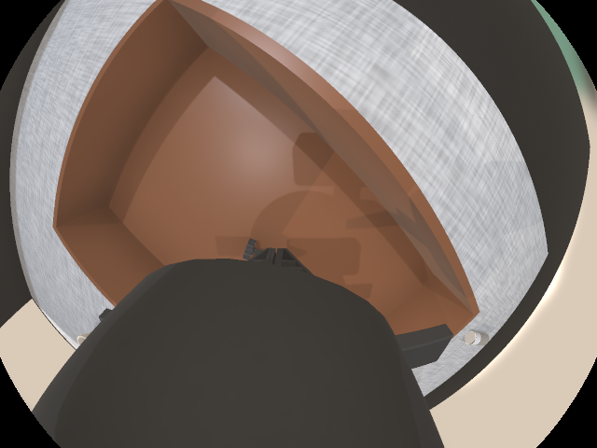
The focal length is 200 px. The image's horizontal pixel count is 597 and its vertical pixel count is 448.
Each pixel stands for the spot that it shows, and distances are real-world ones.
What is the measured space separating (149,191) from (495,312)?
0.464 m

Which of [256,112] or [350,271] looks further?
[350,271]

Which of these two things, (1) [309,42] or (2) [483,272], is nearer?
(1) [309,42]

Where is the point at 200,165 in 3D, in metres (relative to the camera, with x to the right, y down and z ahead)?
(-0.064, -0.038, 0.119)

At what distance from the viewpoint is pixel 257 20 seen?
0.089 metres

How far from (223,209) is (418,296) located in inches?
6.84

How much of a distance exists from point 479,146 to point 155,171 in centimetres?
26.4

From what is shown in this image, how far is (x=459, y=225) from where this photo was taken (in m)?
0.141

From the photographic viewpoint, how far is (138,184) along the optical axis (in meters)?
0.119

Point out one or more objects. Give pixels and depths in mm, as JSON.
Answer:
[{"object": "bin", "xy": [244, 172], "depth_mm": 122}, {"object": "battery", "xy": [476, 338], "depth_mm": 179}, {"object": "bolt", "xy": [251, 249], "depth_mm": 123}]

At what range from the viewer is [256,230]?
13.4 cm

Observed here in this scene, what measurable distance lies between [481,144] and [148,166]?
0.273 meters

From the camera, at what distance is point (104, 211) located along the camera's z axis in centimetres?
11.6

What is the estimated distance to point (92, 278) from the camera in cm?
7.8

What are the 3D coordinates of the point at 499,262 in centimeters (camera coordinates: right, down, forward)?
(24.8, 4.8, 16.0)

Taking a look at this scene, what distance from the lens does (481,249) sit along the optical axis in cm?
15.2

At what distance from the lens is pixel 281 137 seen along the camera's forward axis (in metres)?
0.116
